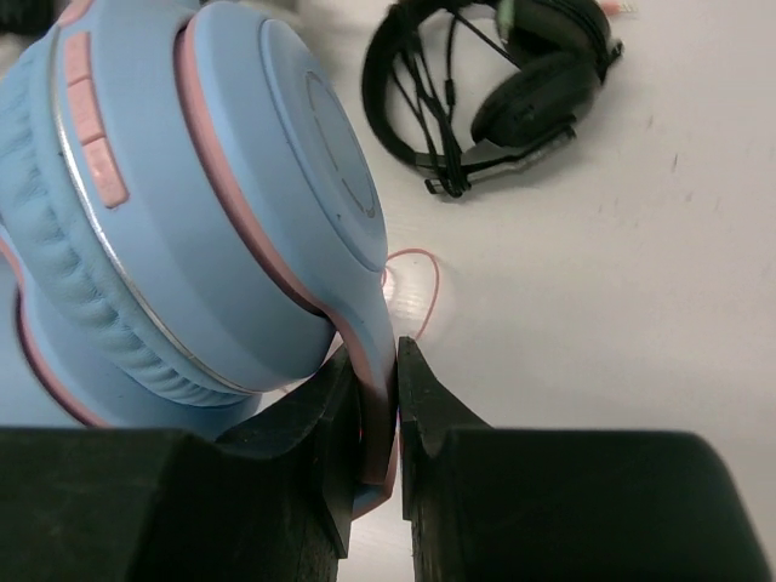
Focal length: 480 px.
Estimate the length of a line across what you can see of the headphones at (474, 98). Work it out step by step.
True size ≈ 17.2 cm
Opposite edges: (363, 98), (593, 98)
Size in the image = 593 − 363 = 230 px
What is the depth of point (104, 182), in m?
0.08
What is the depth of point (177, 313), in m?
0.09
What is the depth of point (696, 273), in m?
0.34
